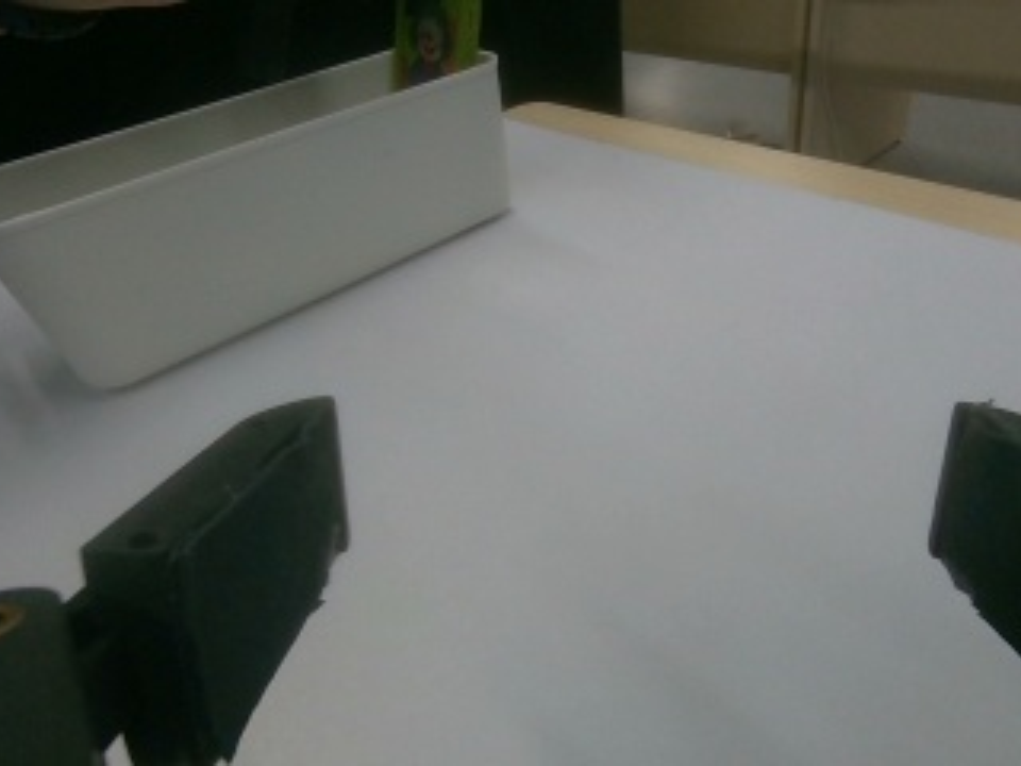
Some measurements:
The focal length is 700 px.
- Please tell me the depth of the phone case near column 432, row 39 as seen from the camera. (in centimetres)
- 41 cm
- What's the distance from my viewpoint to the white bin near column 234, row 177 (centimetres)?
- 33 cm
